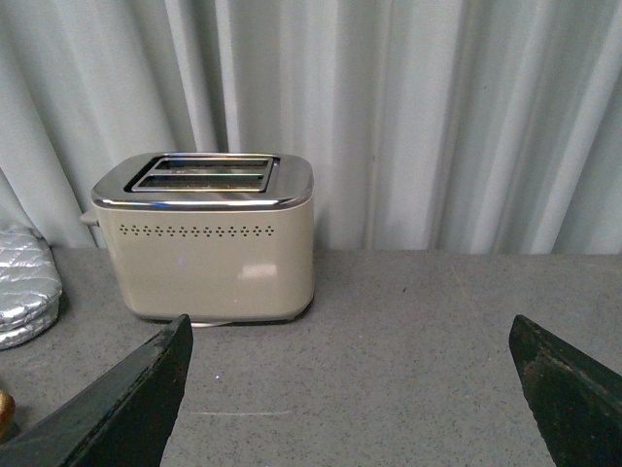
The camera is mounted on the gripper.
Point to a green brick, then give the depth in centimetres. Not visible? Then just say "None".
None
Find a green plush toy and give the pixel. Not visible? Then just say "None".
None
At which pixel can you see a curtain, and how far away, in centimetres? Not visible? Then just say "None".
(437, 117), 54 centimetres
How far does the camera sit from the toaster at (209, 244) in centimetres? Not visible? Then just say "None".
42 centimetres
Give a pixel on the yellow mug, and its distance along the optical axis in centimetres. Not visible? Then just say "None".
None
